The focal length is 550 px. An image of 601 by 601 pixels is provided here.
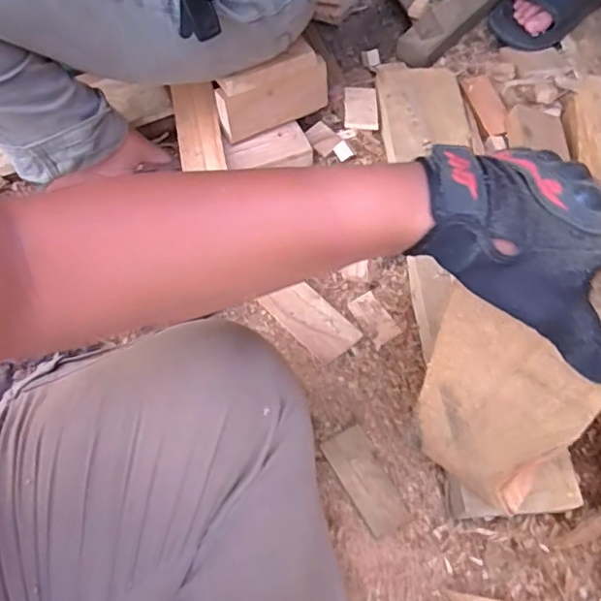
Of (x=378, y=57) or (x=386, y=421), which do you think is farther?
(x=378, y=57)

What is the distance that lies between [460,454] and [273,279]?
0.29 meters

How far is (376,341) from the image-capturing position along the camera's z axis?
666 mm

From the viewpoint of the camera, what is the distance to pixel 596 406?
36.2cm

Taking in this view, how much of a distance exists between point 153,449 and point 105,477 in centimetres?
4.2

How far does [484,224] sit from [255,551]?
1.025 feet

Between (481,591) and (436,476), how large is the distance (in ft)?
0.37

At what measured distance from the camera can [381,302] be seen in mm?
690

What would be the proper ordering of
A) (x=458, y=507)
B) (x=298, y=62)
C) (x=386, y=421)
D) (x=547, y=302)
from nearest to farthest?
1. (x=547, y=302)
2. (x=458, y=507)
3. (x=386, y=421)
4. (x=298, y=62)

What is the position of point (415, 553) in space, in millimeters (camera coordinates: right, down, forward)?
(115, 254, 554)

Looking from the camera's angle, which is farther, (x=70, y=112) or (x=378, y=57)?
(x=378, y=57)

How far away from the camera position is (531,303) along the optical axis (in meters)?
0.29

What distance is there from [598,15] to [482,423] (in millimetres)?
850

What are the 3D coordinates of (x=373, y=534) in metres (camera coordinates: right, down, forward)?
(0.074, 0.238, 0.562)

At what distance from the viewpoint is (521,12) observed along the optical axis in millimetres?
900

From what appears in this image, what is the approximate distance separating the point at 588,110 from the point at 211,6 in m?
0.50

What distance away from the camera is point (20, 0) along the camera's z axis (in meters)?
0.53

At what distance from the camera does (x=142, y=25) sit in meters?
0.58

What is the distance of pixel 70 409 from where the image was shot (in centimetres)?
45.2

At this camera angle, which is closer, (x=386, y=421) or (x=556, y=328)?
(x=556, y=328)

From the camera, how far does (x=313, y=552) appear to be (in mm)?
467

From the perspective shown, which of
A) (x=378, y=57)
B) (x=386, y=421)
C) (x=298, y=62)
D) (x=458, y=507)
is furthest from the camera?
(x=378, y=57)

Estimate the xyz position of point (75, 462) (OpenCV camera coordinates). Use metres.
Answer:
(-0.176, 0.127, 0.432)
